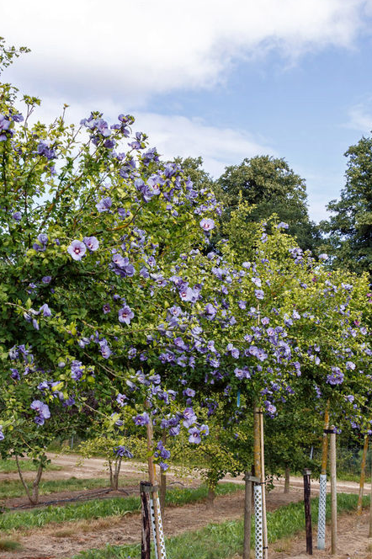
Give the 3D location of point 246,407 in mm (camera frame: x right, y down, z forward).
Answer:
(812, 1722, 8872)

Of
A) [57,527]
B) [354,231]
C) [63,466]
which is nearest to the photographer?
[57,527]

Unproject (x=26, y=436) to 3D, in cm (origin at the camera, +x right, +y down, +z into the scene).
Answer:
(-139, 136, 564)

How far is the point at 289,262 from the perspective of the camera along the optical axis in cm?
1036

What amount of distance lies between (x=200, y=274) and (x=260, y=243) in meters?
2.50

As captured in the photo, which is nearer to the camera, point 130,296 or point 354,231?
point 130,296

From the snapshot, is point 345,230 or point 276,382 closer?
point 276,382

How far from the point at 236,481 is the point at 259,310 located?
13.5m

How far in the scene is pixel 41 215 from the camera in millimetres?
4579

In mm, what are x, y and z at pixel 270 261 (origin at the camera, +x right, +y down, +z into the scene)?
(1128, -231, 8998)

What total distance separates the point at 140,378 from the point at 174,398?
6.04ft

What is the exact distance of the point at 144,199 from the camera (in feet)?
15.6

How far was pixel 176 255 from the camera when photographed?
6799 mm

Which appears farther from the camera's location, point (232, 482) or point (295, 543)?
point (232, 482)

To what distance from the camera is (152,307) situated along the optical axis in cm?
529

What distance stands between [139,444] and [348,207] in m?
26.5

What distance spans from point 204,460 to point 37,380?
8536mm

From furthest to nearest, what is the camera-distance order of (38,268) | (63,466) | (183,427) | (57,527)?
1. (63,466)
2. (57,527)
3. (183,427)
4. (38,268)

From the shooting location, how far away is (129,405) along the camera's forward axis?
6065 mm

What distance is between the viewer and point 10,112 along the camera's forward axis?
4.48 meters

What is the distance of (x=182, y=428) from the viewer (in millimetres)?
5979

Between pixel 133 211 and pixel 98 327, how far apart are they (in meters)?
0.85

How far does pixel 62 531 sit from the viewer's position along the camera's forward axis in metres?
11.1
